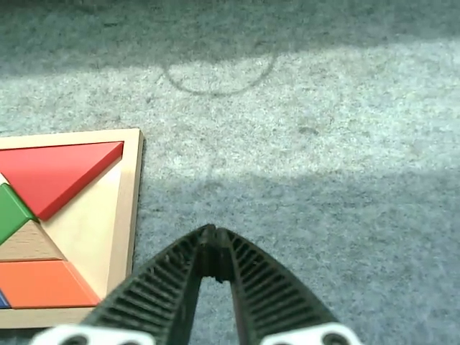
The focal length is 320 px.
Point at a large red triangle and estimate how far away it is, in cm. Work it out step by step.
Pixel: (47, 175)
Opposite edges: (60, 146), (64, 205)
Span in pixels = √((64 - 60)² + (205 - 146)²) = 59 px
Actual span ≈ 4.1 cm
Depth = focal length × actual span / span in pixels = 320 × 4.1 / 59 = 22.2 cm
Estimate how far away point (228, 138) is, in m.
0.22
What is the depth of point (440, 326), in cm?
16.6
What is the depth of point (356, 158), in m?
0.21
